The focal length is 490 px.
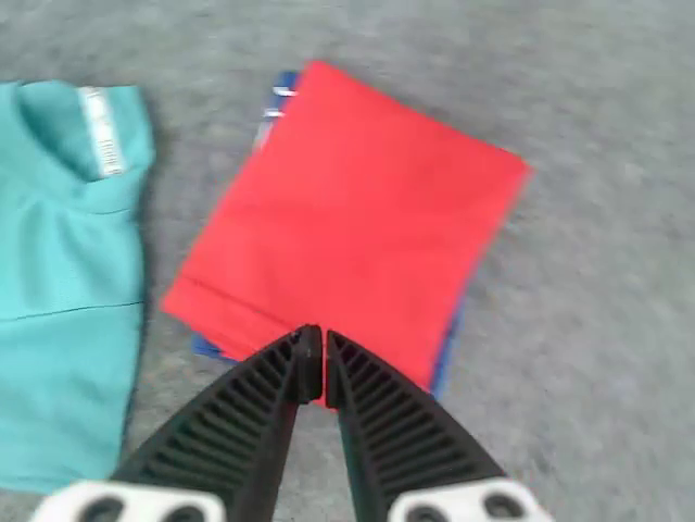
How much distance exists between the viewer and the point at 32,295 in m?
0.266

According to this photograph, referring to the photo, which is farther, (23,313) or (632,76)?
(632,76)

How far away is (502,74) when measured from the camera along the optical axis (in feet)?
1.069

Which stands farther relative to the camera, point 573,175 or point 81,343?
point 573,175

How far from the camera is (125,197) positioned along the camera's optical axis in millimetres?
268

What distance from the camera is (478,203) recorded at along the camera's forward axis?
0.868ft

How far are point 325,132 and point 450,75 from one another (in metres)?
0.109

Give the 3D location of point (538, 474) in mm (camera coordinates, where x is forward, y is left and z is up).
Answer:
(333, -131, -146)

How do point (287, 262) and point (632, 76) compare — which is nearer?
point (287, 262)

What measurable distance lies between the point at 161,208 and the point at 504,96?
0.748 ft

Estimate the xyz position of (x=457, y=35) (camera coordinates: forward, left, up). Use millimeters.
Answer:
(319, -73, 143)

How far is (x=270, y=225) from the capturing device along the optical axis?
0.817ft

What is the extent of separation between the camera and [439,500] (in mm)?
73

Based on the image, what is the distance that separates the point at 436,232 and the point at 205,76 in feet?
0.521

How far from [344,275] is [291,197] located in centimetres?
4.9

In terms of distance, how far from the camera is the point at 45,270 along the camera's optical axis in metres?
0.267

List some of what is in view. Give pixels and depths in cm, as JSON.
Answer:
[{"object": "small tag", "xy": [278, 103], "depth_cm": 28.1}, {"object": "flat square-folded red shirt", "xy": [357, 218], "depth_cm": 25.6}, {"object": "blue shirt", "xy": [212, 349], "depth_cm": 25.5}]

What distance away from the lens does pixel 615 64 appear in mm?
344
